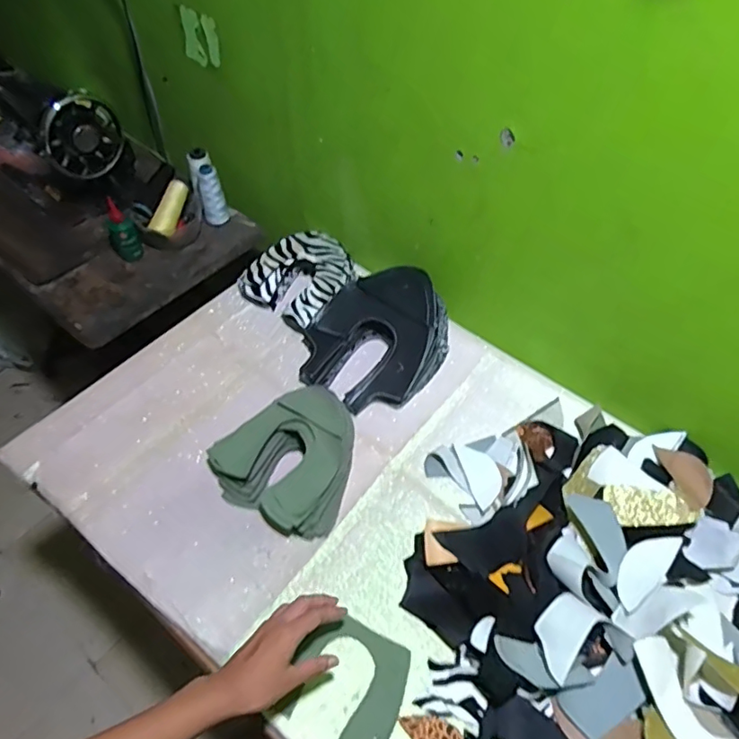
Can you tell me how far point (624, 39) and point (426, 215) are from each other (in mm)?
353

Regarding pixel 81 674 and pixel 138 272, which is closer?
pixel 138 272

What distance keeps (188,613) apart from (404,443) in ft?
1.15

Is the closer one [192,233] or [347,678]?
[347,678]

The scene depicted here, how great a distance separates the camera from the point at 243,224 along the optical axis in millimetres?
1086

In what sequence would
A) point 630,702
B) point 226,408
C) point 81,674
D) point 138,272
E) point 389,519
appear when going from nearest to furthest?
point 630,702
point 389,519
point 226,408
point 138,272
point 81,674

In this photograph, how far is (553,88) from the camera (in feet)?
1.95

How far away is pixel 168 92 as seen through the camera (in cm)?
117.9

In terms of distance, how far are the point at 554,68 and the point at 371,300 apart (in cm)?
40.5

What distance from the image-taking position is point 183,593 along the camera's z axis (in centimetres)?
66.2

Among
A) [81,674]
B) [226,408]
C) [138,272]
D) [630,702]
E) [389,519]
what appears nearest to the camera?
[630,702]

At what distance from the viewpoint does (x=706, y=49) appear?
0.49 meters

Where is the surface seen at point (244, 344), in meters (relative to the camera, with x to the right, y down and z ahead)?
(-0.204, -0.041, 0.894)

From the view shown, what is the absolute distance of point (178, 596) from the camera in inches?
25.96

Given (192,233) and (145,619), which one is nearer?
(192,233)

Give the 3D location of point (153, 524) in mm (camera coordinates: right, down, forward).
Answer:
(-283, 204, 717)

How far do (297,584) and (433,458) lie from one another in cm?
24.3

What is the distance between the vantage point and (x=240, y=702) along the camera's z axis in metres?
0.48

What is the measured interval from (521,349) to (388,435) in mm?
258

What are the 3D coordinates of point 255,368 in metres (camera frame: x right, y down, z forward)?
(-0.180, -0.001, 0.864)

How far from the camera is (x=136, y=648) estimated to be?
4.316ft

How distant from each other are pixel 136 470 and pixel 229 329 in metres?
0.27

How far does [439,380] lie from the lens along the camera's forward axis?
860 millimetres
